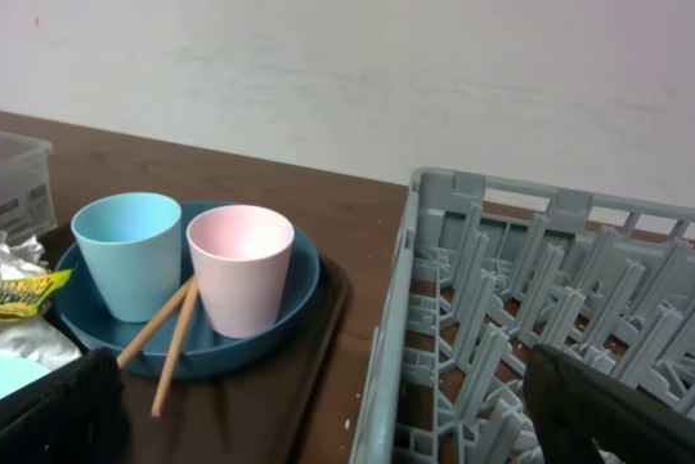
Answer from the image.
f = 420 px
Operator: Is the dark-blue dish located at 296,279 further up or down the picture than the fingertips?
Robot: up
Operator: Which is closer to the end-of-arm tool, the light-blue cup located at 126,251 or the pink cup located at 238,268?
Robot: the pink cup
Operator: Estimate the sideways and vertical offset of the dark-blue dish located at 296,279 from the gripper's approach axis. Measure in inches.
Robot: left 0.6 inches / down 4.6 inches
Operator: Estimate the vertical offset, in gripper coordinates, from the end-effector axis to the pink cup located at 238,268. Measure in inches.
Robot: down 2.4 inches
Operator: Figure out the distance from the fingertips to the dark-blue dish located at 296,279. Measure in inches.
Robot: around 10.5 inches
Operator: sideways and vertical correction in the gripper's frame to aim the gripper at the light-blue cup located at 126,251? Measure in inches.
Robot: left 4.9 inches / down 2.2 inches
